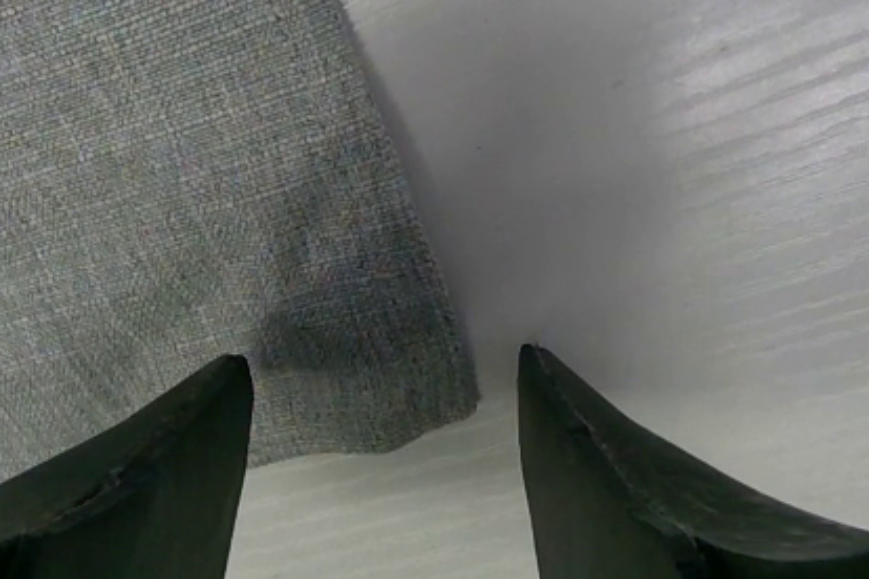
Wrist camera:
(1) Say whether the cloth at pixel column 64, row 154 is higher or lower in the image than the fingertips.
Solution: higher
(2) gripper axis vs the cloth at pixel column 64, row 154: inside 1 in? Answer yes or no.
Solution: no
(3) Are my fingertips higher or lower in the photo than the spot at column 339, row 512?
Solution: higher
